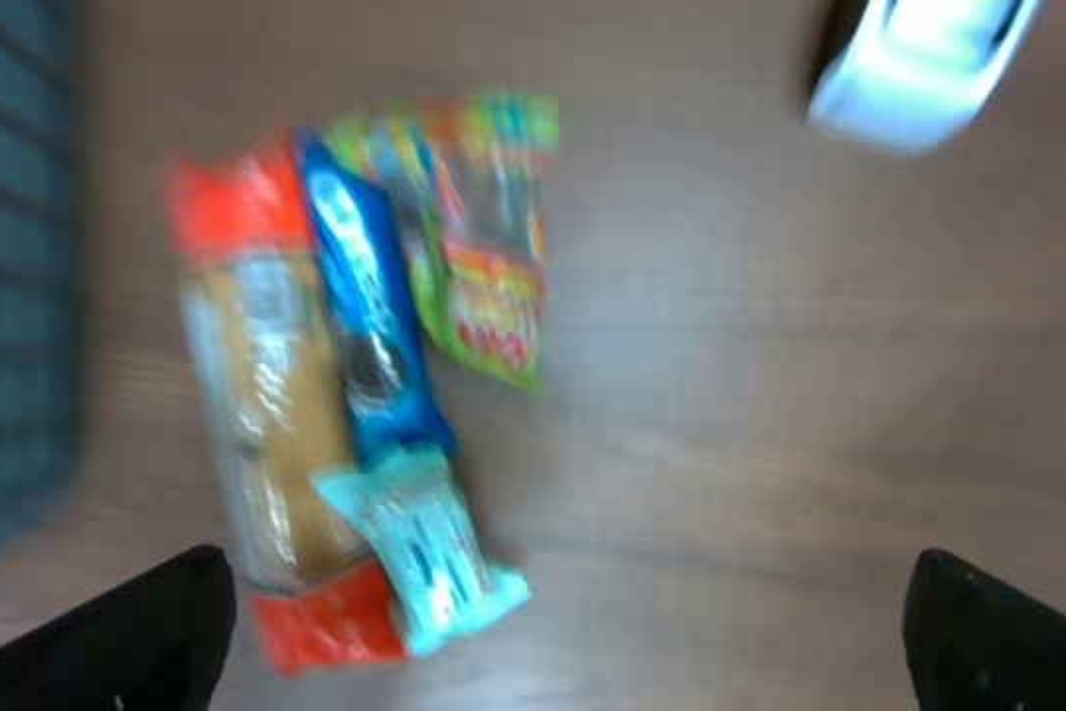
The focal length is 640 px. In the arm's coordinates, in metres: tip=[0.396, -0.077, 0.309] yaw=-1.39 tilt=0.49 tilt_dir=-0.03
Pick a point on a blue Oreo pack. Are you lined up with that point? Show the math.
Blue Oreo pack: at (397, 417)
Going straight down, the gripper lands at: (501, 420)
Error right in the picture ~ -0.060 m
Error up in the picture ~ 0.004 m
Picture right, in the arm's axes = (cos(yaw), sin(yaw)) = (cos(-1.39), sin(-1.39)) = (0.180, -0.984)
Picture up, in the arm's axes = (-sin(yaw), cos(yaw)) = (0.984, 0.180)
Move = error right * picture right + error up * picture up = -0.060 * (0.180, -0.984) + 0.004 * (0.984, 0.180) = (-0.007, 0.060) m
New position = tip + move = (0.396, -0.077) + (-0.007, 0.060) = (0.389, -0.017) m
Length of the move = sqrt((-0.007)**2 + 0.060**2) = 0.060 m
Lined up (within 0.02 m)? 0.060 >= 0.02, so no
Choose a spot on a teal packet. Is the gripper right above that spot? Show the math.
Teal packet: at (403, 504)
Going straight down, the gripper lands at: (501, 420)
Error right in the picture ~ -0.055 m
Error up in the picture ~ -0.043 m
Picture right, in the arm's axes = (cos(yaw), sin(yaw)) = (cos(-1.39), sin(-1.39)) = (0.180, -0.984)
Picture up, in the arm's axes = (-sin(yaw), cos(yaw)) = (0.984, 0.180)
Move = error right * picture right + error up * picture up = -0.055 * (0.180, -0.984) + (-0.043) * (0.984, 0.180) = (-0.052, 0.046) m
New position = tip + move = (0.396, -0.077) + (-0.052, 0.046) = (0.344, -0.031) m
Length of the move = sqrt((-0.052)**2 + 0.046**2) = 0.069 m
Lined up (within 0.02 m)? 0.069 >= 0.02, so no
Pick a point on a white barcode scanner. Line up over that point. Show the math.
White barcode scanner: at (916, 52)
Going straight down, the gripper lands at: (501, 420)
Error right in the picture ~ 0.231 m
Error up in the picture ~ 0.216 m
Picture right, in the arm's axes = (cos(yaw), sin(yaw)) = (cos(-1.39), sin(-1.39)) = (0.180, -0.984)
Picture up, in the arm's axes = (-sin(yaw), cos(yaw)) = (0.984, 0.180)
Move = error right * picture right + error up * picture up = 0.231 * (0.180, -0.984) + 0.216 * (0.984, 0.180) = (0.254, -0.188) m
New position = tip + move = (0.396, -0.077) + (0.254, -0.188) = (0.650, -0.265) m
Length of the move = sqrt(0.254**2 + (-0.188)**2) = 0.316 m
Lined up before the move (within 0.02 m)? 0.316 >= 0.02, so no
